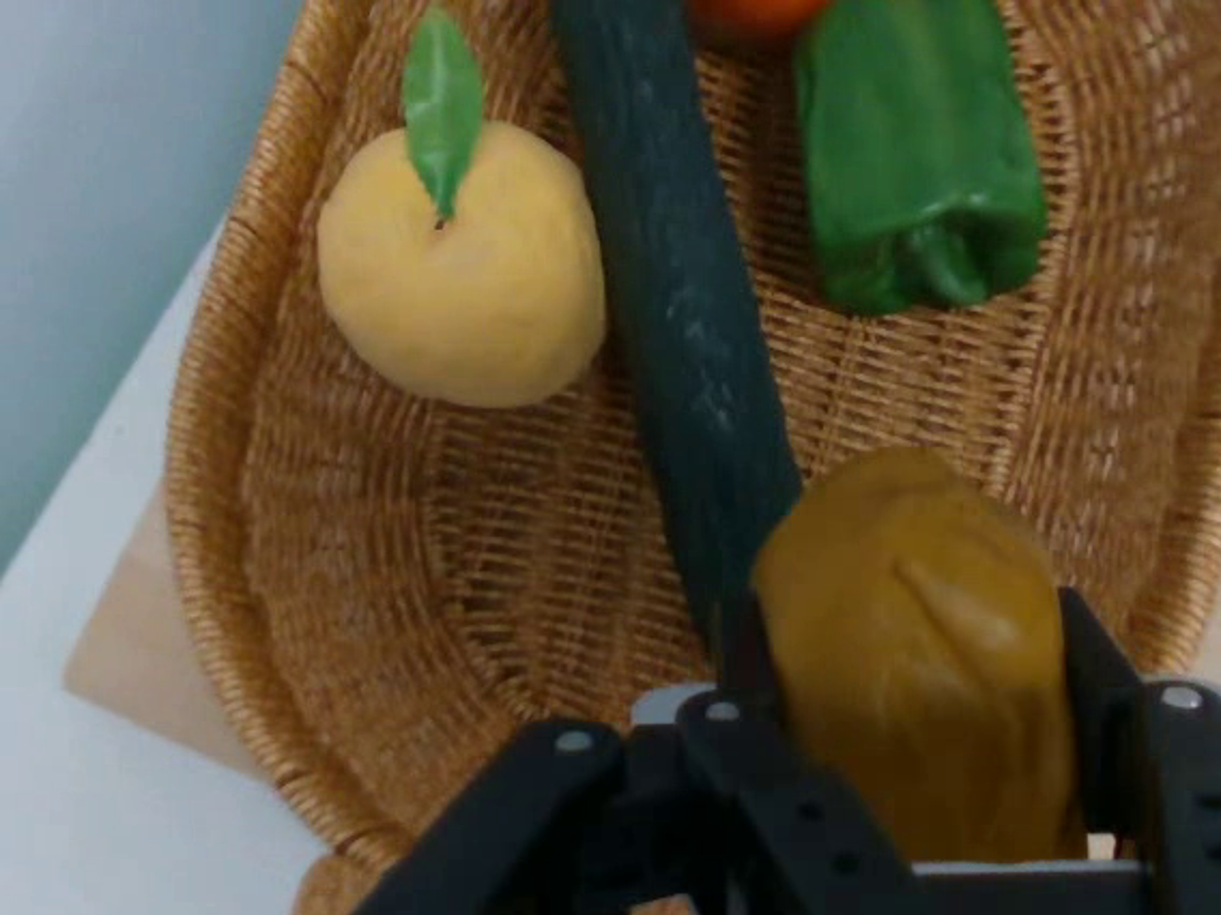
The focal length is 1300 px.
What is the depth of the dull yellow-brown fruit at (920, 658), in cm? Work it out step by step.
Real span ≈ 3.7 cm
Edges: (778, 674), (1063, 644)
Span in pixels = √((1063 - 778)² + (674 - 644)²) = 287 px
Distance from the camera = focal length × real span / span in pixels = 1300 × 3.7 / 287 = 16.8 cm
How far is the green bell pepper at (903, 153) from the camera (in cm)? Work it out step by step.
Real span ≈ 5.9 cm
Edges: (805, 164), (1032, 141)
Span in pixels = √((1032 - 805)² + (164 - 141)²) = 228 px
Distance from the camera = focal length × real span / span in pixels = 1300 × 5.9 / 228 = 33.6 cm
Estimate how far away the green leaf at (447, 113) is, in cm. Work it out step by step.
Real span ≈ 2.0 cm
Edges: (405, 113), (482, 113)
Span in pixels = 482 - 405 = 77 px
Distance from the camera = focal length × real span / span in pixels = 1300 × 2.0 / 77 = 33.8 cm
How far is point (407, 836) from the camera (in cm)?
32.8
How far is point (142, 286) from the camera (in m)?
0.423
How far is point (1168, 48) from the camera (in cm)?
38.7
